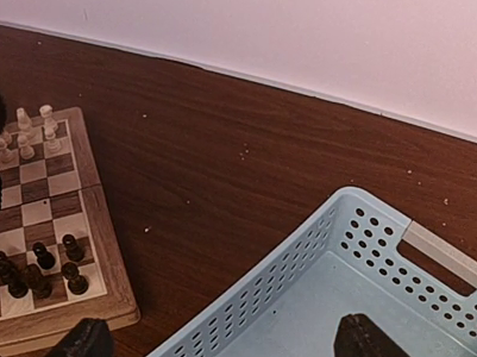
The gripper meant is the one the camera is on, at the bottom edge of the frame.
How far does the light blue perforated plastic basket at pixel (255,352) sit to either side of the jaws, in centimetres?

Right by 2.8 centimeters.

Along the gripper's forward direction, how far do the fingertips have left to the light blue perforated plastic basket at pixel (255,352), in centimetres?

~12.7 centimeters.

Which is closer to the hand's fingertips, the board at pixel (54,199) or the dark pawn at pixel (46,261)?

The dark pawn.

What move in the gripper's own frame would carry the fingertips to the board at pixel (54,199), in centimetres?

Left by 16.6 centimeters; down by 13.3 centimeters; forward by 25.2 centimeters.

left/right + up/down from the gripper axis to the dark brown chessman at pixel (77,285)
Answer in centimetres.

Left by 11.6 centimeters; down by 15.4 centimeters.

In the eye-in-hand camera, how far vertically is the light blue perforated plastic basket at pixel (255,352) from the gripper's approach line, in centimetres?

Down by 19.6 centimeters.

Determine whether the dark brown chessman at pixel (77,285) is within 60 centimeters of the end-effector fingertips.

Yes.

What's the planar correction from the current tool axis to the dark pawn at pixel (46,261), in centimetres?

Left by 14.9 centimeters; down by 14.7 centimeters.

